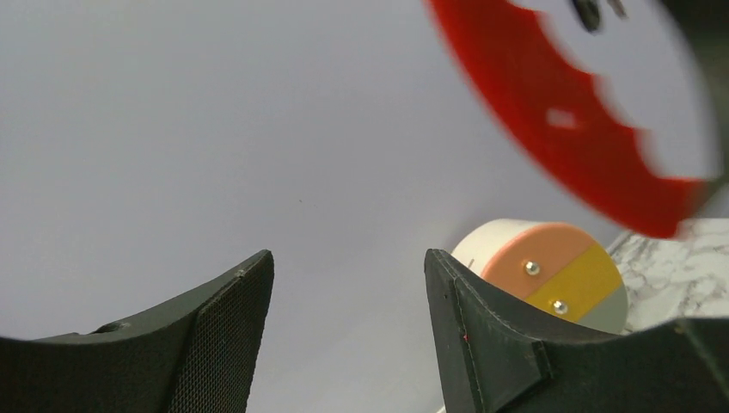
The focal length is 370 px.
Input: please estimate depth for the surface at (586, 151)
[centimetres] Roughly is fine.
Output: About 10 cm from the camera.
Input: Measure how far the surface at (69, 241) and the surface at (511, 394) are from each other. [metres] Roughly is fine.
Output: Around 0.71 m, point to point.
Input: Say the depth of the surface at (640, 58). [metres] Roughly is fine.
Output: It's 0.67 m away.
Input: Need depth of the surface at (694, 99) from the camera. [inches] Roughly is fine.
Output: 25 in or so.
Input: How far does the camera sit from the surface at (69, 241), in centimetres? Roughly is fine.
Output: That's 58 cm.
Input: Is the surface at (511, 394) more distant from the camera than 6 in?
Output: no
